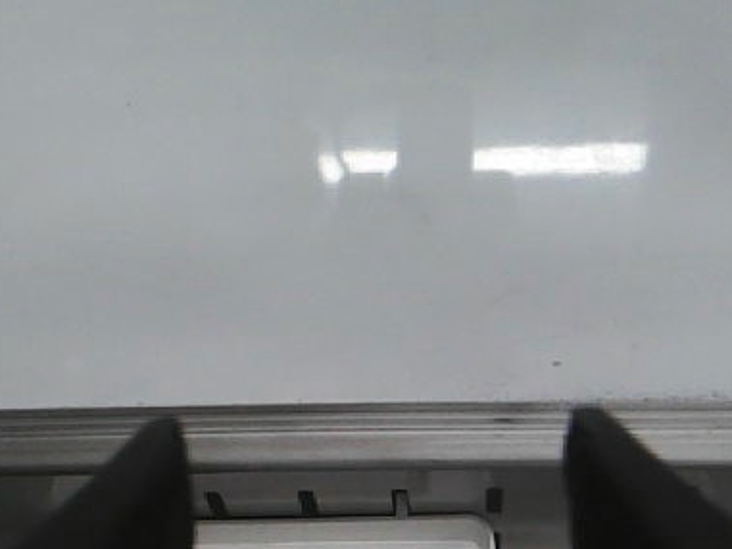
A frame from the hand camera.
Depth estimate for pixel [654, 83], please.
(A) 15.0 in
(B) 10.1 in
B
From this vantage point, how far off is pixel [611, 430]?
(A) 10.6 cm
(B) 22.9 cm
A
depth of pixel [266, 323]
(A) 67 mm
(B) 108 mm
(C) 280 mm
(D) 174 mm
C
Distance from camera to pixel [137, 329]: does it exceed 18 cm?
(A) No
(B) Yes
B
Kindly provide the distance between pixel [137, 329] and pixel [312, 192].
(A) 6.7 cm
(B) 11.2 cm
A
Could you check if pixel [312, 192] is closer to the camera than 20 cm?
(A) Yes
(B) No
B
